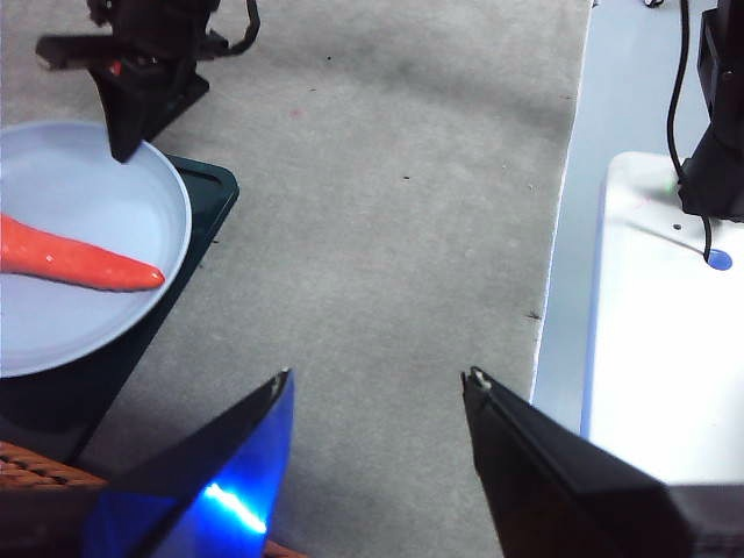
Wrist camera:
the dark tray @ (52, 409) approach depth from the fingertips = 18 cm
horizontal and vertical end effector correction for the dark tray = left: 21 cm, then down: 13 cm
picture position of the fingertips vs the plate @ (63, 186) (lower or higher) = lower
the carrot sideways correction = left: 23 cm
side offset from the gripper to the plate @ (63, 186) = left: 25 cm
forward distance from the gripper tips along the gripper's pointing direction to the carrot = 24 cm
